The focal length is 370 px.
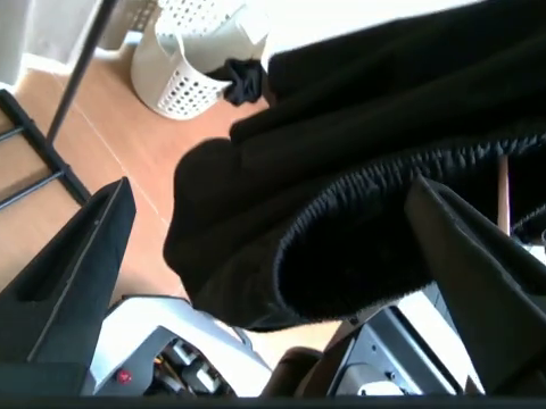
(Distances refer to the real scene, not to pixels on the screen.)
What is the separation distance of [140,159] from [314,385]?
1.02 meters

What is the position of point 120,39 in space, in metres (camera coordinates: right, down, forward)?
(-0.513, -0.554, 1.192)

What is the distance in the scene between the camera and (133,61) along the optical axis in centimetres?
126.0

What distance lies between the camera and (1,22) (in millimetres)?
730

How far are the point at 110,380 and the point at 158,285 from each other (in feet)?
1.15

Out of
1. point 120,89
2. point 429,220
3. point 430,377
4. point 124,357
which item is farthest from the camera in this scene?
point 120,89

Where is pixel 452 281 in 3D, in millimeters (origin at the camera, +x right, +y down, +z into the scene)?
(61, 26, 130)

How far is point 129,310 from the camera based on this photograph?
0.82m

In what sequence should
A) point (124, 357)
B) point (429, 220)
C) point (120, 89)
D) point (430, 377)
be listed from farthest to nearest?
1. point (120, 89)
2. point (124, 357)
3. point (430, 377)
4. point (429, 220)

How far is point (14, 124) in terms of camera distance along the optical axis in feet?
3.24

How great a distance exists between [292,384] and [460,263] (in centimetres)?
36.2

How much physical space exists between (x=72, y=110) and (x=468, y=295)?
4.145 feet

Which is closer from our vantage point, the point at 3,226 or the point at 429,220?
the point at 429,220

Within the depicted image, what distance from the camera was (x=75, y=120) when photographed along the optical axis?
3.665ft

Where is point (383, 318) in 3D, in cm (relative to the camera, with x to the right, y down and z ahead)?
(12.5, 13.1, 43.0)

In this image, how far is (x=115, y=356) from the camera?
77.7 centimetres

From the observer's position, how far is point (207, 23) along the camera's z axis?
1.34 meters

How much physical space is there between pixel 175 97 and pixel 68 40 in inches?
13.89

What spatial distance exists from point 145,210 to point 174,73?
0.45 meters

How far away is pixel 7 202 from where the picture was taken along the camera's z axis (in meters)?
0.91

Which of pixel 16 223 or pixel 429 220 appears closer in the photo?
pixel 429 220

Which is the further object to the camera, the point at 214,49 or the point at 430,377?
the point at 214,49

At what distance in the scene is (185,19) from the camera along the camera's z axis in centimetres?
126.4
